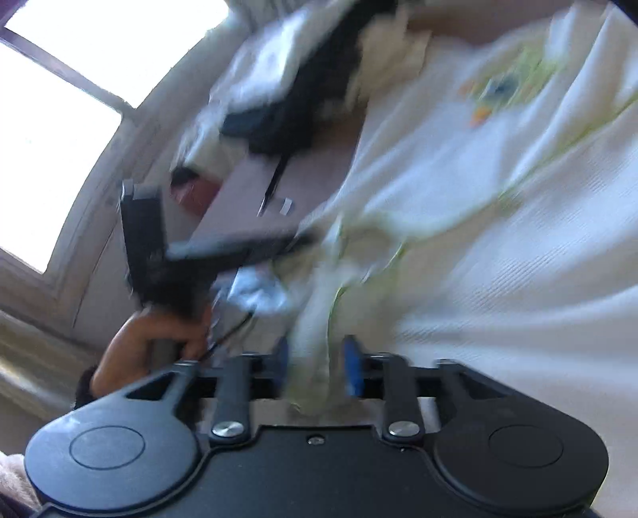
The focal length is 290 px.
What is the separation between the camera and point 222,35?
2.796 feet

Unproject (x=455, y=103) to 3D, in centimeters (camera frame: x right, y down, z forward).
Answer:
(18.4, -22.9, 30.8)

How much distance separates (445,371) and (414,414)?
0.095 ft

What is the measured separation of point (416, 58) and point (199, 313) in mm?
517

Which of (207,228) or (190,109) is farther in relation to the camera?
(190,109)

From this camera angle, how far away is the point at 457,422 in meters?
0.06

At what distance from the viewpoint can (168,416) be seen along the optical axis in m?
0.06

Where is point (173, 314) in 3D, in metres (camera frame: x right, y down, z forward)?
(-0.133, 0.033, 0.262)

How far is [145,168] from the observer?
34.73 inches

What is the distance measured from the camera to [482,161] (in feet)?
0.82

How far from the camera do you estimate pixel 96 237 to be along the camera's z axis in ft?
2.90

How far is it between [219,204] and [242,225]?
0.613 feet

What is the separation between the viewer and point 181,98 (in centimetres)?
87.3

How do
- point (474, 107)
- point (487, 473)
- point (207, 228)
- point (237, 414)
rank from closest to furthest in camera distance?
1. point (487, 473)
2. point (237, 414)
3. point (474, 107)
4. point (207, 228)

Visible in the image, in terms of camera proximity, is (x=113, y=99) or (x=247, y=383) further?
(x=113, y=99)

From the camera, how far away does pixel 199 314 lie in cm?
27.1

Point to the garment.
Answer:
(499, 239)

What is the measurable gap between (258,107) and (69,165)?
2.631ft
